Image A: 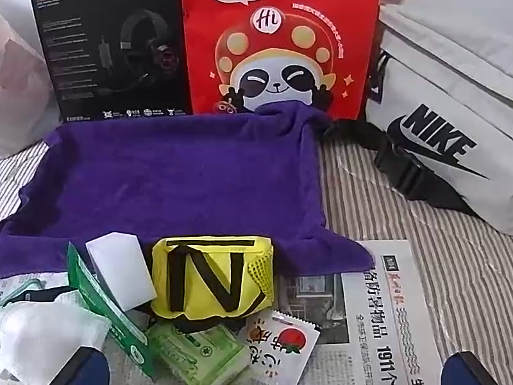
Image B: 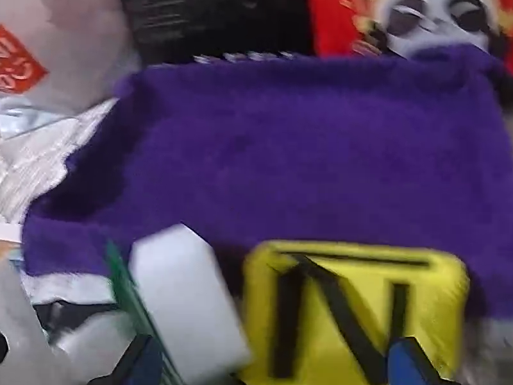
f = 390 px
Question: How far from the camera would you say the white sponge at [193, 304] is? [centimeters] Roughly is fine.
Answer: About 14 centimetres.

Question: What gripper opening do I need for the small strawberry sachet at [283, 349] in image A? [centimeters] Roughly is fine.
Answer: About 6 centimetres.

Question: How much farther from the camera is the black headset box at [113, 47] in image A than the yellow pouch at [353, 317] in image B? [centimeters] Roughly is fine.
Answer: 27 centimetres.

